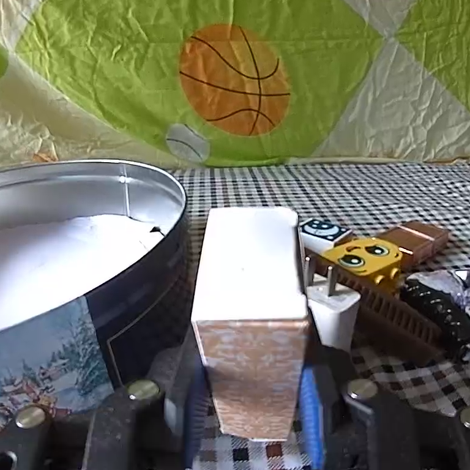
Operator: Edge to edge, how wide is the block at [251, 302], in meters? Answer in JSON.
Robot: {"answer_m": 0.025}
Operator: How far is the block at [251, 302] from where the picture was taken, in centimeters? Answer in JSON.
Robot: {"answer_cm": 8.1}
